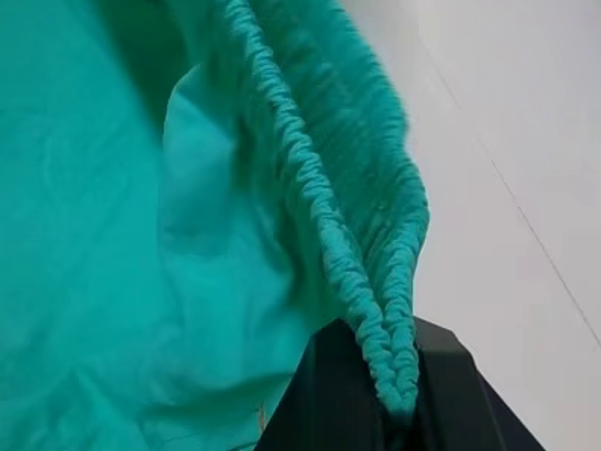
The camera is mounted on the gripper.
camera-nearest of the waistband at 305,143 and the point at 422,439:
the point at 422,439
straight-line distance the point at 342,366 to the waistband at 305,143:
3.9 centimeters
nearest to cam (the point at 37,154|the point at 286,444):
the point at 286,444
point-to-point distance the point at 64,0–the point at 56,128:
5.1 centimeters
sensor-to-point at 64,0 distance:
22.9 centimeters
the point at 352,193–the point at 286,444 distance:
4.5 centimeters
